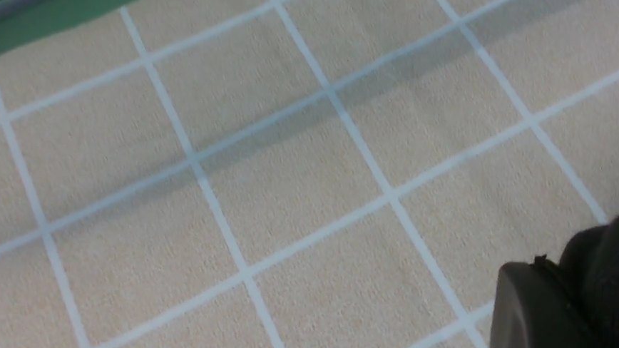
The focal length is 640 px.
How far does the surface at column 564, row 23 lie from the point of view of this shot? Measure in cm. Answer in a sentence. Looking through the camera, the surface at column 564, row 23 is about 22.1 centimetres away.
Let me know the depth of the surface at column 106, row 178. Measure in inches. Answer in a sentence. The surface at column 106, row 178 sits 9.0 inches from the camera.
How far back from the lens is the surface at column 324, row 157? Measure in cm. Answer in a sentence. The camera sees the surface at column 324, row 157 at a depth of 21.8 centimetres.
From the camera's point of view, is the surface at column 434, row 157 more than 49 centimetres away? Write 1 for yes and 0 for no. 0
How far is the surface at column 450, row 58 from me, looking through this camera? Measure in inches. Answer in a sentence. The camera sees the surface at column 450, row 58 at a depth of 8.8 inches.
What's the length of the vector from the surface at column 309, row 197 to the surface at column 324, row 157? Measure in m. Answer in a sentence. The vector from the surface at column 309, row 197 to the surface at column 324, row 157 has a length of 0.015 metres.
